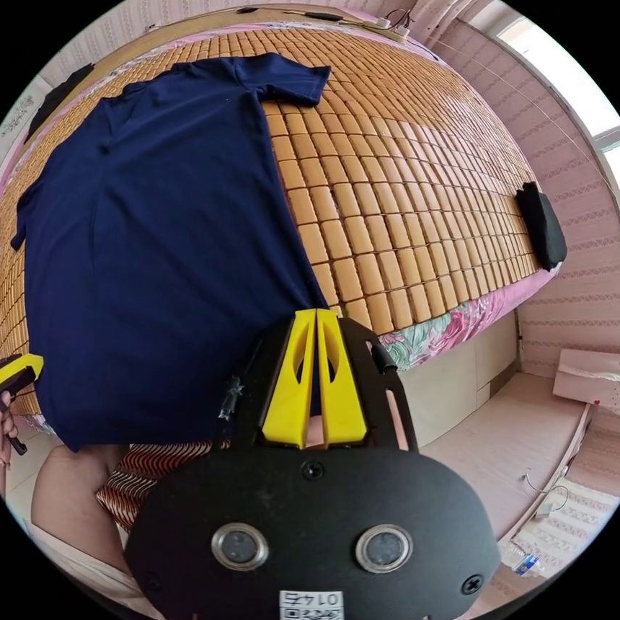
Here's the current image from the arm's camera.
Does the spot at pixel [412, 151] or the spot at pixel [232, 355] sit farther from the camera?
(A) the spot at pixel [232, 355]
(B) the spot at pixel [412, 151]
Answer: B
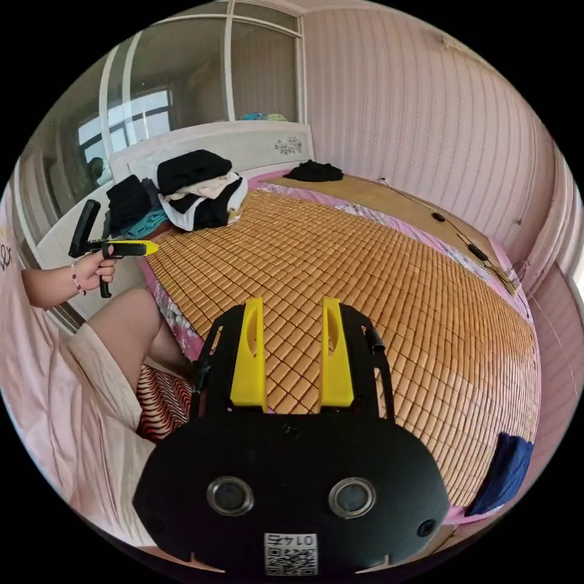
Does the spot at pixel [295, 387] or the spot at pixel [226, 249] sit farther from the camera?
(A) the spot at pixel [226, 249]
(B) the spot at pixel [295, 387]
Answer: A
